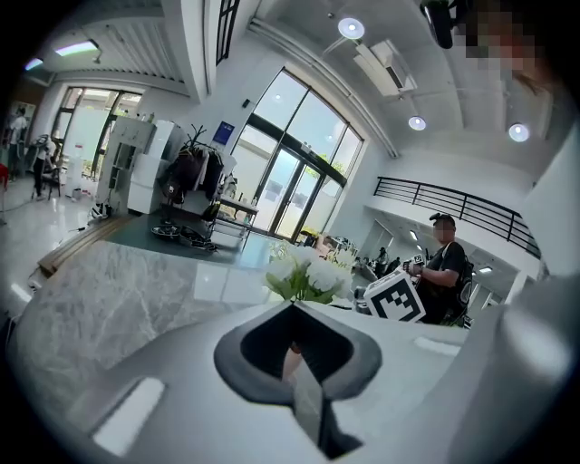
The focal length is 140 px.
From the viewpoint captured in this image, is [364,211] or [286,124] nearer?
[286,124]

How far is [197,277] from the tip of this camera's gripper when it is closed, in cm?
44.3

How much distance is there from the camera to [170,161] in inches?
75.30

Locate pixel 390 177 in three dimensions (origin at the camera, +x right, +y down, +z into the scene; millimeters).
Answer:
(3483, -1992, 4000)

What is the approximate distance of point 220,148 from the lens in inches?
90.04

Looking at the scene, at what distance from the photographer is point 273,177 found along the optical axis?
130.13 inches

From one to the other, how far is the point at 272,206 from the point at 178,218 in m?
2.195

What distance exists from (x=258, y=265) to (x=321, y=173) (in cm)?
314.3

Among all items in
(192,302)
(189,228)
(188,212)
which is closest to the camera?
(192,302)

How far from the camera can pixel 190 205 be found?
232.6 cm

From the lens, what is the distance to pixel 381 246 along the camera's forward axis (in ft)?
18.164

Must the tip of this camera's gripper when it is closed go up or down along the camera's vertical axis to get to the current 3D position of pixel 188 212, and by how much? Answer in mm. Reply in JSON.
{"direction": "up", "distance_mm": 480}

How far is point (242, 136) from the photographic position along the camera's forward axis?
261.2 cm

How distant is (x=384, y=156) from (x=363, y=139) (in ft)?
3.563

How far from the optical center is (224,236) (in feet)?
8.392

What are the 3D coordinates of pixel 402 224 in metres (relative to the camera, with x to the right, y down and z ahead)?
(4.108, -0.343, 4.212)

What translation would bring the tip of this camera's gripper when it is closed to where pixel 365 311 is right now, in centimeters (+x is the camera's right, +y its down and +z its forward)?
(9.9, 5.9, 5.7)

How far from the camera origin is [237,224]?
243.4cm

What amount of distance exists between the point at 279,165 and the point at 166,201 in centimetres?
268.8

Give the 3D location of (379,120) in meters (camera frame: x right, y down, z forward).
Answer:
(2.855, -3.660, 3.218)

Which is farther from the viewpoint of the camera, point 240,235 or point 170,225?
point 240,235

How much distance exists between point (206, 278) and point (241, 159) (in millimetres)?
3142

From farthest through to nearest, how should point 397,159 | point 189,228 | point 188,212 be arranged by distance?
point 397,159, point 188,212, point 189,228

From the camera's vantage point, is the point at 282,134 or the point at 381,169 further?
the point at 381,169

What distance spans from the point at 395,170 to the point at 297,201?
12.202ft

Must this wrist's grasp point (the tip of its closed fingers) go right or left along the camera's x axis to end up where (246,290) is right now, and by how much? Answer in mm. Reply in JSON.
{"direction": "left", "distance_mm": 168}

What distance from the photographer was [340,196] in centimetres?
426.6
